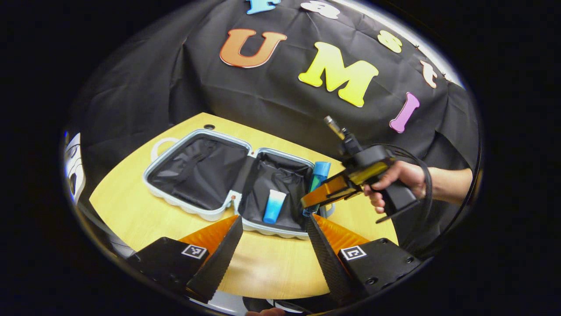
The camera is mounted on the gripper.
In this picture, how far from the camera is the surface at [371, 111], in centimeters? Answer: 55.1 cm
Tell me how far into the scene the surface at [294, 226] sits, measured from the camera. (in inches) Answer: 12.5 in
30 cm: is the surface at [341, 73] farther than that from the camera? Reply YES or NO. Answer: YES
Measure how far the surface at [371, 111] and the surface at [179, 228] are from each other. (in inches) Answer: 34.6 in
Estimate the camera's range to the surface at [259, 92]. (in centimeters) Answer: 58.3 cm
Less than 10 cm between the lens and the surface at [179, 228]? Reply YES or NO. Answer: NO
